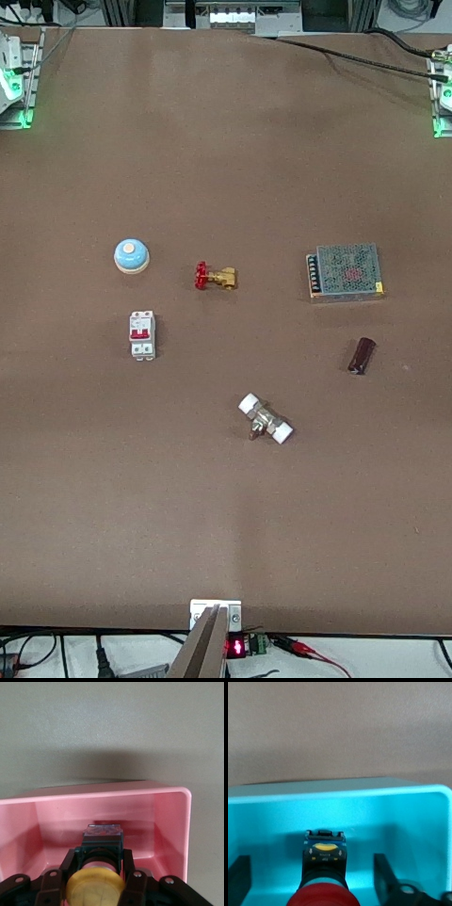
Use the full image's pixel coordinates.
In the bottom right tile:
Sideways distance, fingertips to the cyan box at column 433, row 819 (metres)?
The left/right displacement of the cyan box at column 433, row 819 relative to the tool tip is 0.068 metres right.

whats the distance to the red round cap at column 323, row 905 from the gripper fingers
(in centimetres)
Measured at the fingertips, my distance to the red round cap at column 323, row 905 is 6.7 centimetres.

